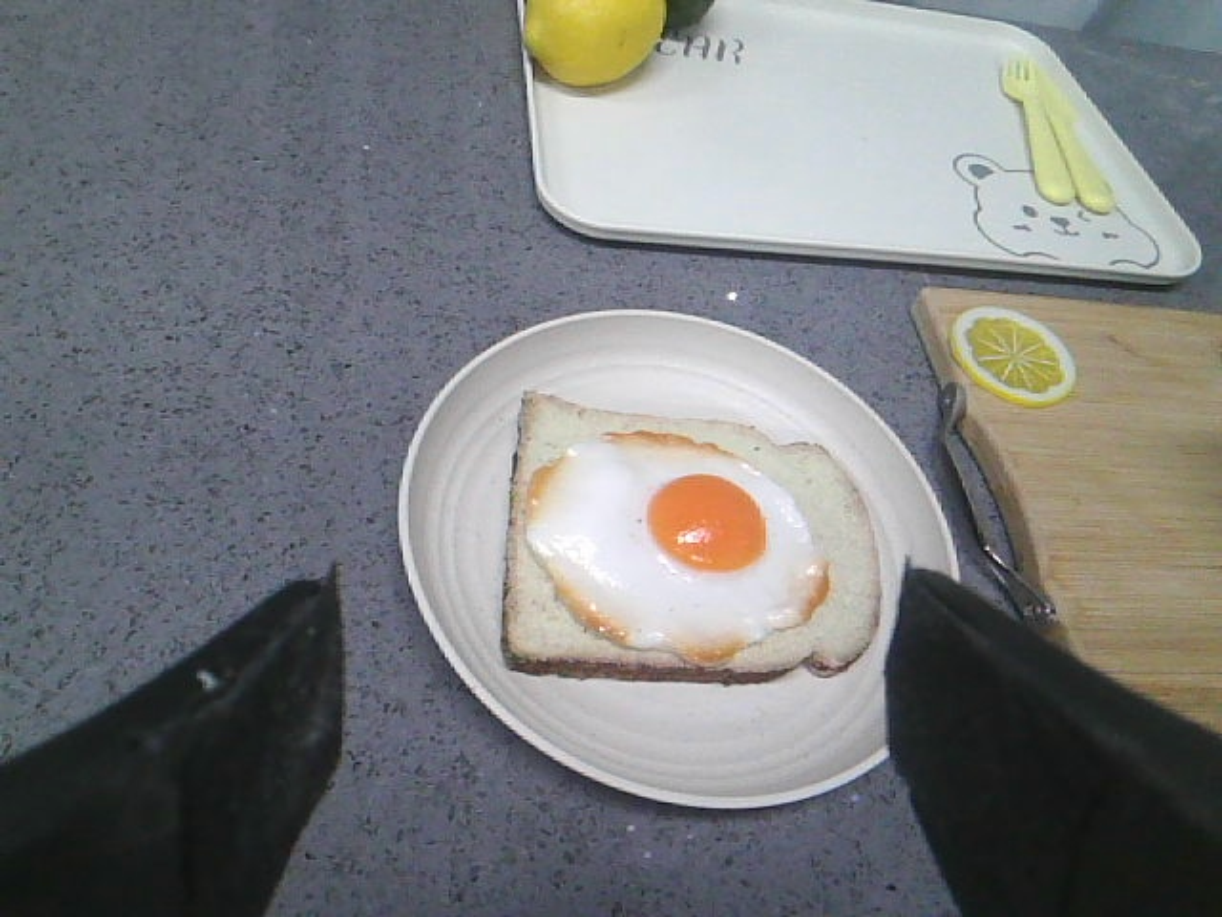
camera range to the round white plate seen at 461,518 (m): 0.328
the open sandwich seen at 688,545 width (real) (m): 0.132
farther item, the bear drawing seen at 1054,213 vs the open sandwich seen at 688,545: bear drawing
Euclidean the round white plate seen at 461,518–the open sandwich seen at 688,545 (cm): 8.0
